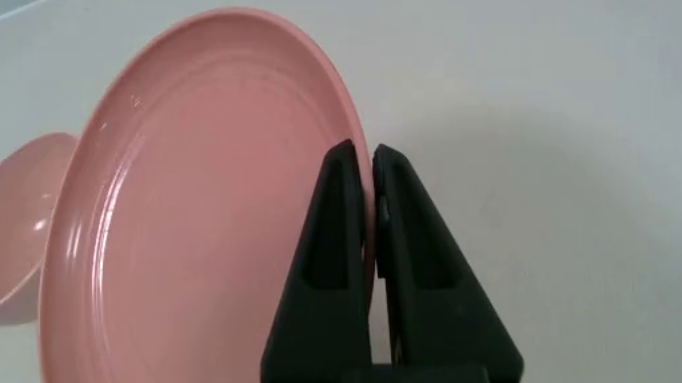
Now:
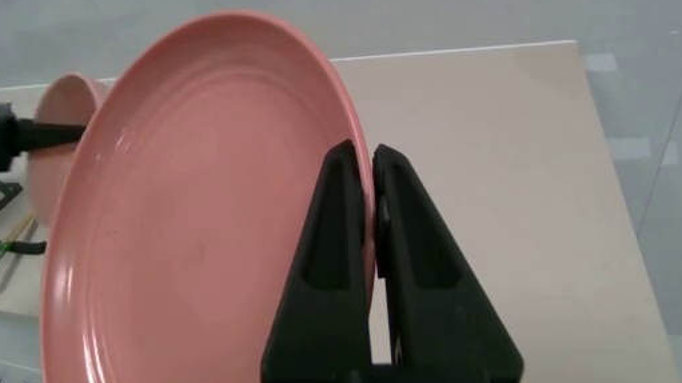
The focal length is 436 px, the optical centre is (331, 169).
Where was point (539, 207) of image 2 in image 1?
[623, 123]
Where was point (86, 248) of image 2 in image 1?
moved
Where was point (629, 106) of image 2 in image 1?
out of view
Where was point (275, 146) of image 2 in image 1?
moved
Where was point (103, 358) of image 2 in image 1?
moved
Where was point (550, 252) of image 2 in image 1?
[659, 227]
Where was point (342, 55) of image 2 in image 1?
out of view
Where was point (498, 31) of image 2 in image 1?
out of view
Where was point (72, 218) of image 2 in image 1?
moved
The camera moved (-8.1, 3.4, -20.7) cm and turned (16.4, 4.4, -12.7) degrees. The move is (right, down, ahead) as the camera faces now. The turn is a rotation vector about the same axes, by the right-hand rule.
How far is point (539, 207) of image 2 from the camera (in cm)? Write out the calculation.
Same point in image 1: (623, 123)
Lens distortion: small
Without the rotation = (623, 123) rotated by (-16.4, -4.4, 12.7) degrees = (574, 308)
Parallax in y = 308 - 207 = 101 px
Pixels from centre = 308 - 169 = 139 px
Depth = (focal length * move down - pixels from centre * move ahead) / parallax = (436 * 3.4 - 139 * (-20.7)) / 101 = (1482.4 - (-2877.3)) / 101 = 4359.7 / 101 = 43.2 cm
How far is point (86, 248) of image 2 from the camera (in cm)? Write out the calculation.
Same point in image 1: it moved, so can't triangulate
Depth by eye ≈ 18.3 cm
